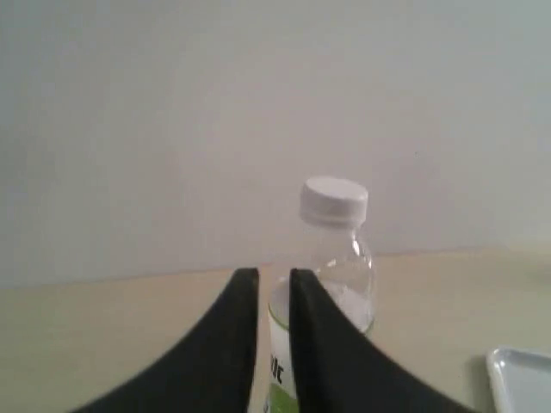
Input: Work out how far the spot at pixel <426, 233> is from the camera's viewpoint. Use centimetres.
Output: It's about 62.2 cm away.
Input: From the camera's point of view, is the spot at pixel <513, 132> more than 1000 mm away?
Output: No.
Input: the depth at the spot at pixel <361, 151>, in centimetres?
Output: Roughly 54.3 cm.
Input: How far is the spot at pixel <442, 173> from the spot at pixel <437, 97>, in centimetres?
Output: My estimate is 10.9 cm.
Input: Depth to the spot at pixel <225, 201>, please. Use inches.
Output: Looks like 20.5 in.
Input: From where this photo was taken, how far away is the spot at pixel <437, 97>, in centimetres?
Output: Around 53.9 cm.
